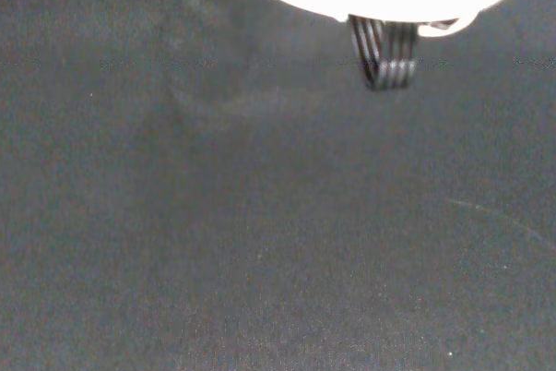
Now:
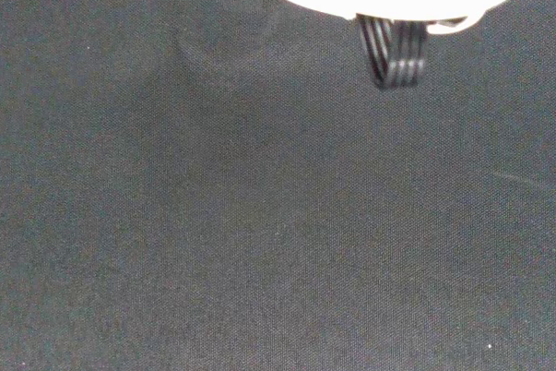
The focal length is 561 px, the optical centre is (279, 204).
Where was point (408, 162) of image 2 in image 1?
[374, 192]
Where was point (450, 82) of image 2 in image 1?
[408, 122]
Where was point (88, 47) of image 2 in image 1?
[91, 95]
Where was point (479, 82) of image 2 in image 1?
[433, 121]
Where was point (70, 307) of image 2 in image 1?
[75, 326]
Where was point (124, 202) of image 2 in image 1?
[124, 230]
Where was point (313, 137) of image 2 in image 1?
[291, 171]
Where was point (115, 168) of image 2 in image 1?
[116, 200]
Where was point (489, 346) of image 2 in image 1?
[450, 354]
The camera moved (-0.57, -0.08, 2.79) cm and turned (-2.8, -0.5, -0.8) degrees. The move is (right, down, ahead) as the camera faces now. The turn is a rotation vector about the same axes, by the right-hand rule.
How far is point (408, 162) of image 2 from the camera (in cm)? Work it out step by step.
Match in image 1: (374, 192)
Lens distortion: small
Without the rotation = (374, 192) rotated by (2.8, 0.5, 0.8) degrees = (380, 166)
Disparity in x = 380 - 408 = -28 px
Pixels from centre = 380 - 279 = 101 px
Depth = (focal length * move right - pixels from centre * move ahead) / disparity = (561 * (-0.57) - 101 * 2.79) / (-28) = (-319.77 - 281.79) / (-28) = -601.56 / (-28) = 21.5 cm
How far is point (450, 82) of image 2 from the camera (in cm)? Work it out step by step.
Match in image 1: (408, 122)
Lens distortion: small
Without the rotation = (408, 122) rotated by (2.8, 0.5, 0.8) degrees = (416, 95)
Disparity in x = 416 - 450 = -34 px
Pixels from centre = 416 - 279 = 137 px
Depth = (focal length * move right - pixels from centre * move ahead) / disparity = (561 * (-0.57) - 137 * 2.79) / (-34) = (-319.77 - 382.23) / (-34) = -702 / (-34) = 20.6 cm
